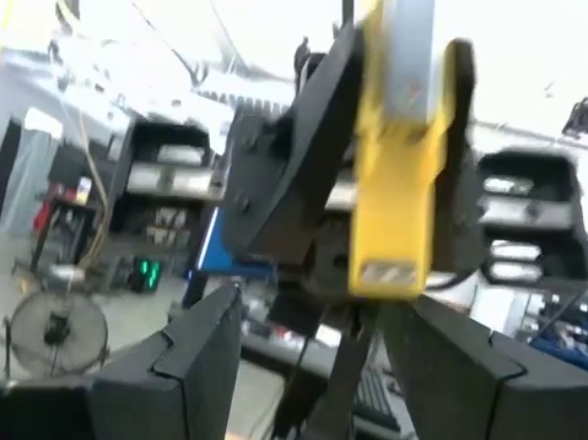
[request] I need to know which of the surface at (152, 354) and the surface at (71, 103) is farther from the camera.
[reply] The surface at (71, 103).
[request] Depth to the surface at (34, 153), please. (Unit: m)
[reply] 4.87 meters.
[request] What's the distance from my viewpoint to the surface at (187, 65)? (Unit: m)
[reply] 4.46 meters.
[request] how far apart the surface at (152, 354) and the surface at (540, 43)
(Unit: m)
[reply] 3.71 meters.
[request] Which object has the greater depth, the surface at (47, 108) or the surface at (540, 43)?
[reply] The surface at (47, 108).
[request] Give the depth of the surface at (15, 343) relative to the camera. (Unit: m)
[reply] 2.17 meters.
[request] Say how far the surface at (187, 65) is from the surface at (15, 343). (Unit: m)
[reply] 3.39 meters.
